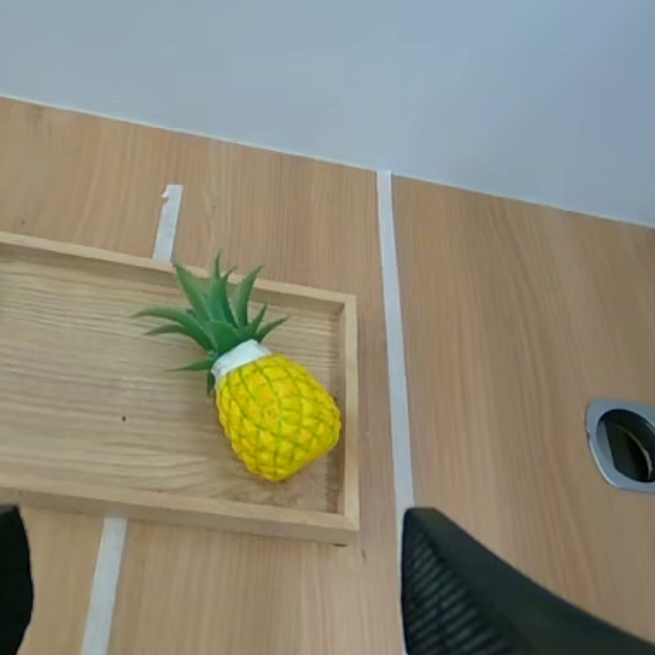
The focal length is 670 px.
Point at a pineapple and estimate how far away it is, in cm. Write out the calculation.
Position in the image: (280, 419)
Endpoints: (179, 265), (310, 461)
Size in the image = √((310 - 179)² + (461 - 265)²) = 236 px
Physical size ≈ 12.9 cm
Distance = focal length × physical size / size in the image = 670 × 12.9 / 236 = 36.6 cm
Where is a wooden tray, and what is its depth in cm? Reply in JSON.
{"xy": [23, 391], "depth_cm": 37.4}
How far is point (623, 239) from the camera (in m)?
0.577
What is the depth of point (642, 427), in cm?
47.2
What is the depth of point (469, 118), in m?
0.506
